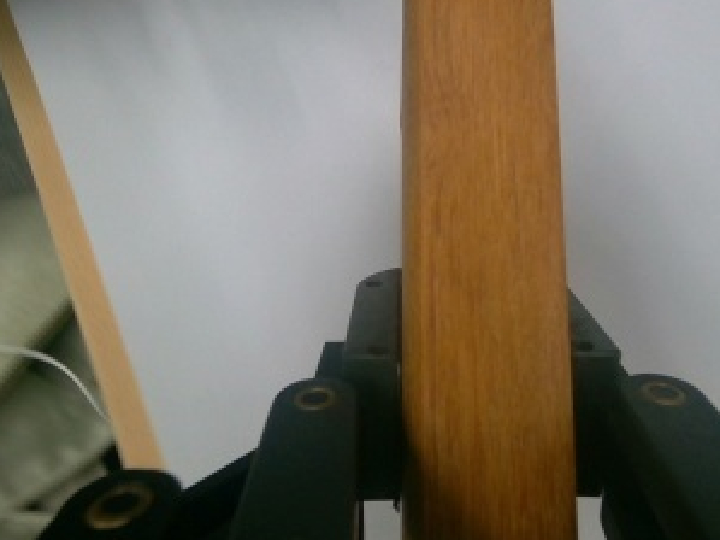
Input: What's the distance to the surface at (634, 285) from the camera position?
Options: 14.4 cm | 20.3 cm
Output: 20.3 cm
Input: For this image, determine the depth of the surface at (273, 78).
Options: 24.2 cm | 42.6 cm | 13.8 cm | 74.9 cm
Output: 24.2 cm
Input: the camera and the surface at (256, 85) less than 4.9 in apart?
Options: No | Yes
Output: No
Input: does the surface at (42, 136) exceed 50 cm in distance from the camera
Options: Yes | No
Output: No
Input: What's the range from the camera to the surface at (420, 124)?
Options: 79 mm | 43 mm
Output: 79 mm
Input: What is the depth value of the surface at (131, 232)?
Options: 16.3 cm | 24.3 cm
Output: 24.3 cm
